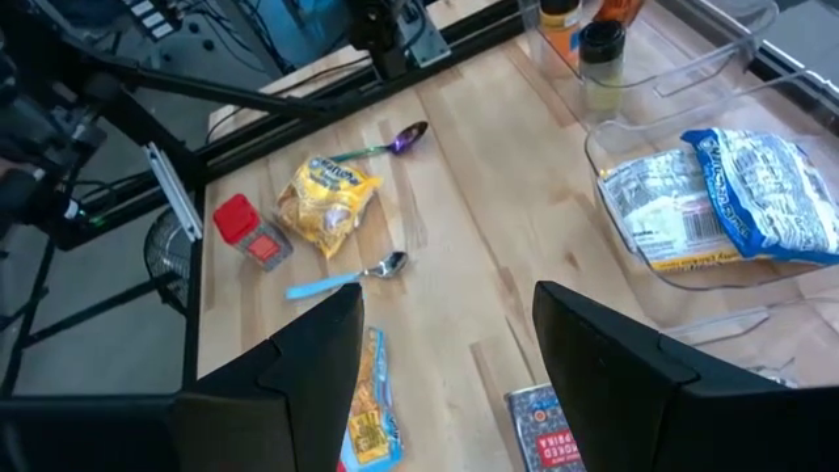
The side offset from the fingertips to the spoon @ column 391, row 264 works out to 4.0 cm left.
Looking through the camera, the red-lidded spice jar @ column 252, row 235 is about 49.8 cm away.
The sideways correction needed to align the end effector with the red-lidded spice jar @ column 252, row 235 is 20.3 cm left.
The remaining forward travel before the fingers are even with the spoon @ column 391, row 264 is 34.4 cm.
